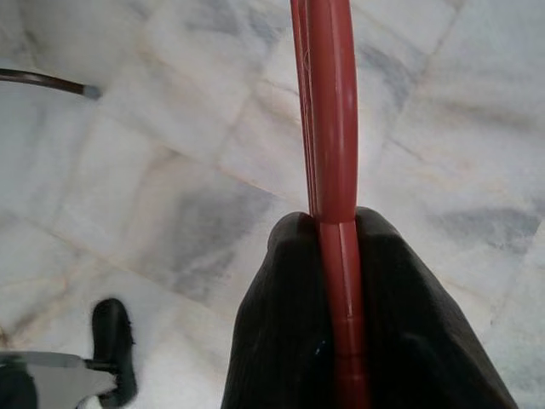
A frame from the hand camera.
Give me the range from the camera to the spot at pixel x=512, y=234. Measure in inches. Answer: About 26.7in.
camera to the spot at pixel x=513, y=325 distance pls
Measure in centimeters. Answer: About 66.1cm.
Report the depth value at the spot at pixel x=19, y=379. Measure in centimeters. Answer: About 35.5cm.
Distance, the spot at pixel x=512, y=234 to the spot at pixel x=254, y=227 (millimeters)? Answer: About 509mm.
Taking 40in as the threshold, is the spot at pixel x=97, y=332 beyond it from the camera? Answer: No.
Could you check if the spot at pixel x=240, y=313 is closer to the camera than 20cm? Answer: Yes.
